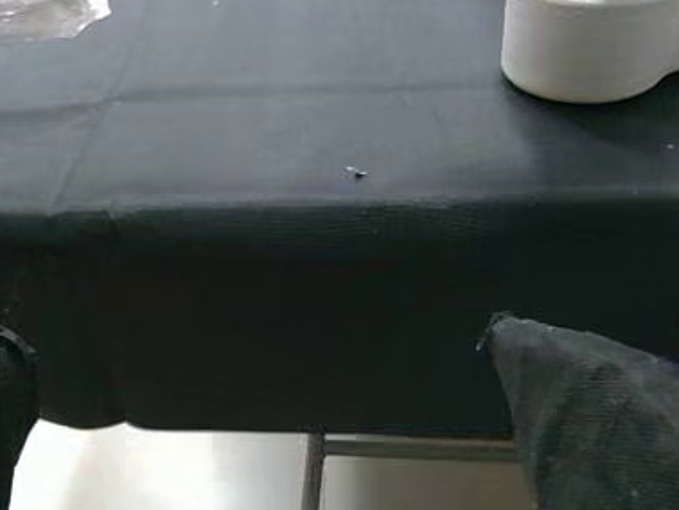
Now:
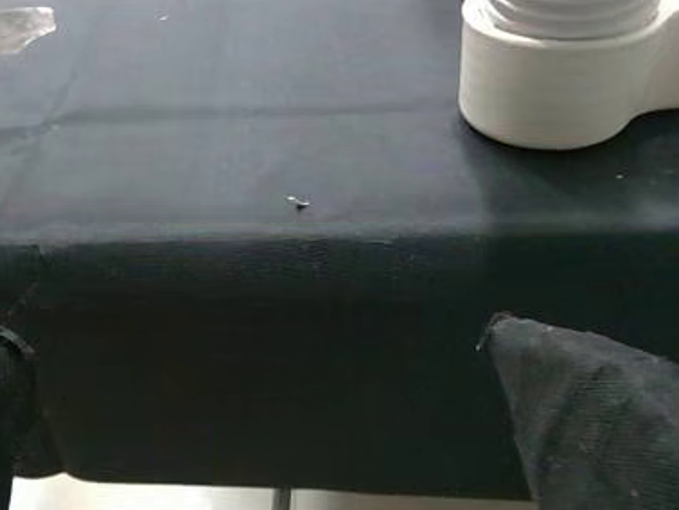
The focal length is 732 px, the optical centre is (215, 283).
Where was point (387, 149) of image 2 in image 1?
[440, 123]
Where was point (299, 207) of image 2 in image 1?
[357, 176]
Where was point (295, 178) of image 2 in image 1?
[352, 149]
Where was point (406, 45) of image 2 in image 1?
[456, 26]
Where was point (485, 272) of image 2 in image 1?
[538, 236]
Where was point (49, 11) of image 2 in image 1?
out of view
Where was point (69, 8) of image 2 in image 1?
out of view
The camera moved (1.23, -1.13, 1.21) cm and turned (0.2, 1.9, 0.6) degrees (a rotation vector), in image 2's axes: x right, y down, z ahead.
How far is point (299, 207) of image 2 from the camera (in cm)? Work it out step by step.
In image 1: (357, 176)
Lens distortion: small
Without the rotation = (357, 176) rotated by (-0.2, -1.9, -0.6) degrees = (331, 178)
Disparity in x = 331 - 299 = 32 px
Pixels from centre = 331 - 215 = 116 px
Depth = (focal length * move right - pixels from centre * move ahead) / disparity = (732 * 1.23 - 116 * 1.21) / 32 = (900.36 - 140.36) / 32 = 760 / 32 = 23.8 cm
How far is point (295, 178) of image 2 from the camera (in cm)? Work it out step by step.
In image 1: (352, 149)
Lens distortion: small
Without the rotation = (352, 149) rotated by (-0.2, -1.9, -0.6) degrees = (326, 151)
Disparity in x = 326 - 295 = 31 px
Pixels from centre = 326 - 215 = 111 px
Depth = (focal length * move right - pixels from centre * move ahead) / disparity = (732 * 1.23 - 111 * 1.21) / 31 = (900.36 - 134.31) / 31 = 766.05 / 31 = 24.7 cm
